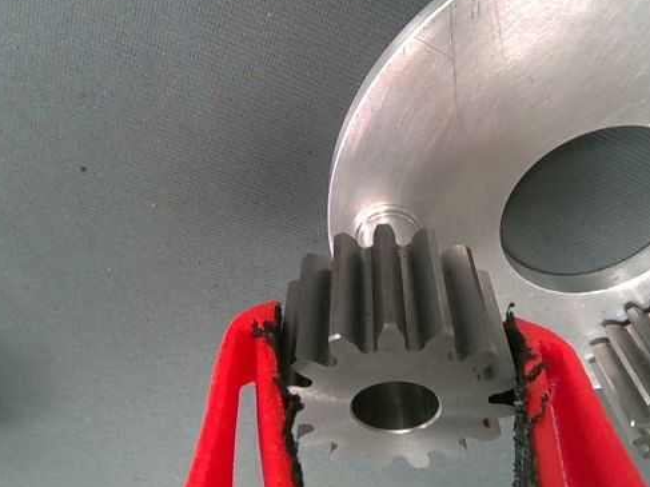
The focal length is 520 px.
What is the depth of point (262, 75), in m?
0.119
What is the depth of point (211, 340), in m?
0.165
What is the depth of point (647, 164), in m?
0.133
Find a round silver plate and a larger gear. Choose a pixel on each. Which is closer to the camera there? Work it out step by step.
Round silver plate: pixel (555, 43), depth ≈ 10.9 cm
Larger gear: pixel (398, 350), depth ≈ 7.8 cm
Compare the depths: 7.8 < 10.9
Closer to the camera: larger gear
